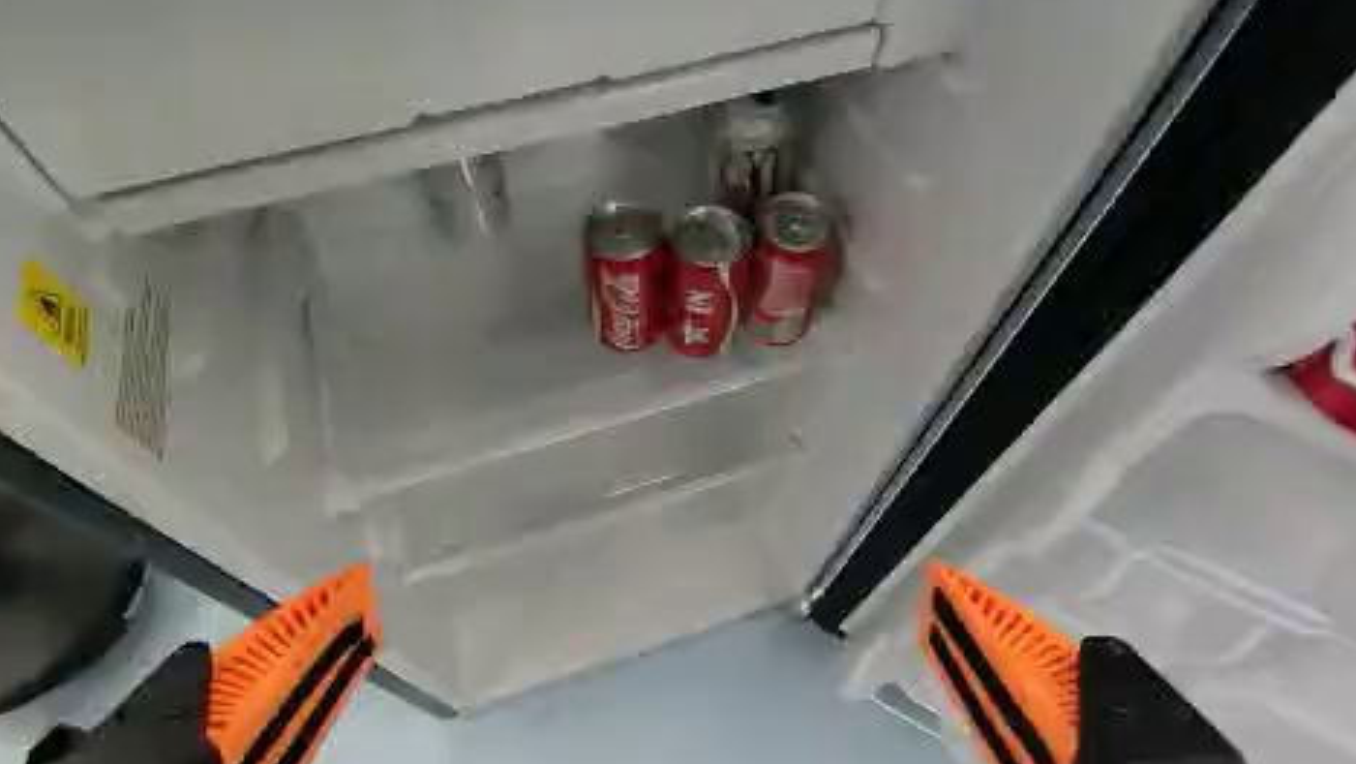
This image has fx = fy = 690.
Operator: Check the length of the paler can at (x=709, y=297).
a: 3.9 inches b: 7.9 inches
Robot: a
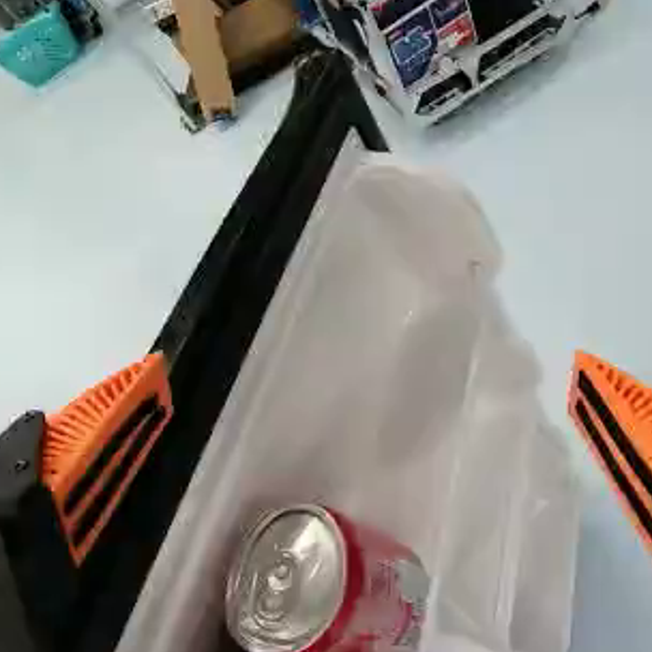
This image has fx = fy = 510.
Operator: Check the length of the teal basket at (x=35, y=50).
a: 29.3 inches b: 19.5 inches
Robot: b
